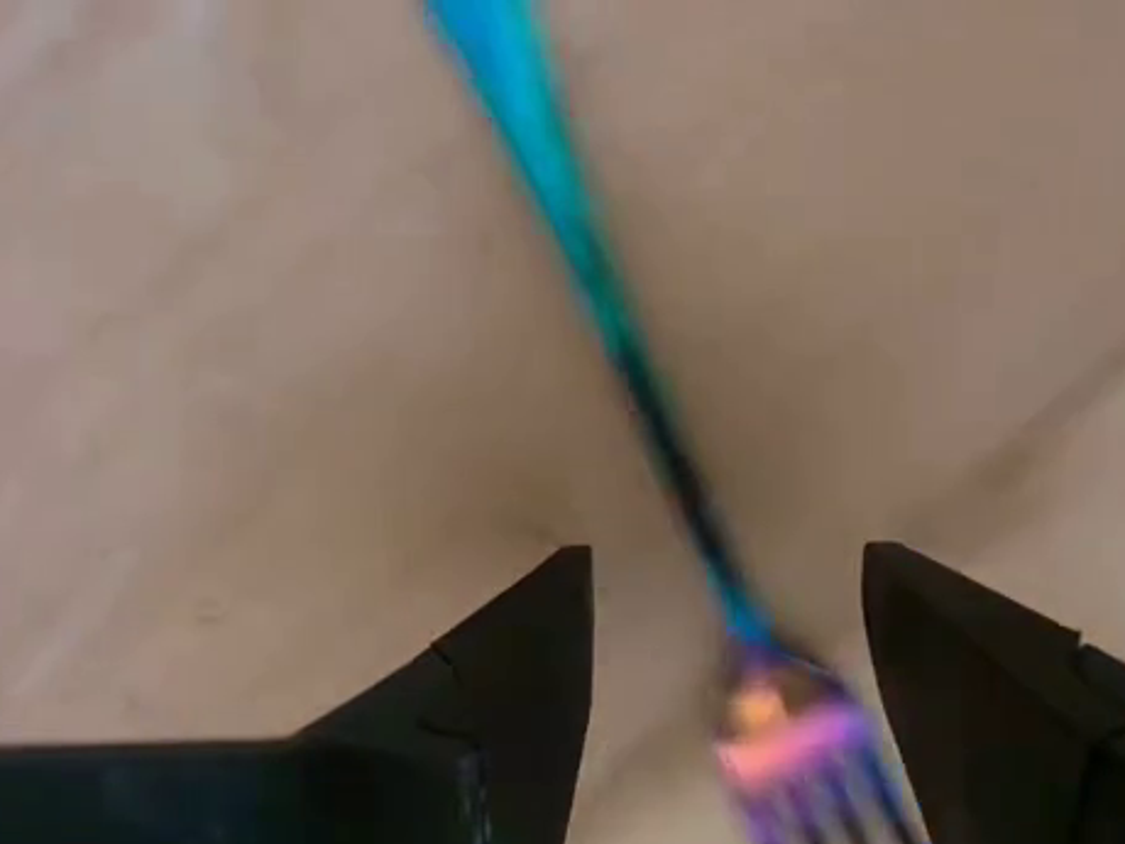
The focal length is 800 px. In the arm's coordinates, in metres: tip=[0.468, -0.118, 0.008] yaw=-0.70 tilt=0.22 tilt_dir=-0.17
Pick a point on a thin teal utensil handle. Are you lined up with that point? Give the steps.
Thin teal utensil handle: at (519, 89)
Going straight down, the gripper lands at: (703, 551)
Offset right in the image ≈ -0.026 m
Offset up in the image ≈ 0.066 m
Image right, in the arm's axes = (cos(yaw), sin(yaw)) = (cos(-0.70), sin(-0.70)) = (0.765, -0.644)
Image up, in the arm's axes = (-sin(yaw), cos(yaw)) = (0.644, 0.765)
Move = offset right × image right + offset up × image up = -0.026 × (0.765, -0.644) + 0.066 × (0.644, 0.765) = (0.023, 0.067) m
Goal = tip + move = (0.468, -0.118) + (0.023, 0.067) = (0.491, -0.051) m
Distance to move = √(0.023² + 0.067²) = 0.071 m
Lined up (within 0.02 m)? 0.071 ≥ 0.02, so no
